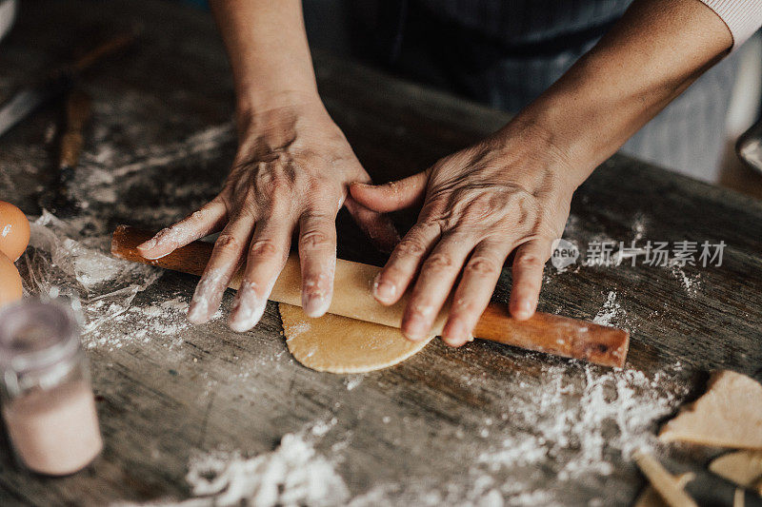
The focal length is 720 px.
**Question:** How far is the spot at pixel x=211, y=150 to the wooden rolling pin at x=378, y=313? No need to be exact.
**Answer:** Estimated: 29 cm.

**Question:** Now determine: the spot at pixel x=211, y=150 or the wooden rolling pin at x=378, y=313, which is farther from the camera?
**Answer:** That would be the spot at pixel x=211, y=150.

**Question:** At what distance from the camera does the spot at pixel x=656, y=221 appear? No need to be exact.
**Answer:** The depth is 61 cm.

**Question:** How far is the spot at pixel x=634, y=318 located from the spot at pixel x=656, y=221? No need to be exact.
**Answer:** That's roughly 13 cm.

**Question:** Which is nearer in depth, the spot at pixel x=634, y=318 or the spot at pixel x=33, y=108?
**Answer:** Going with the spot at pixel x=634, y=318.

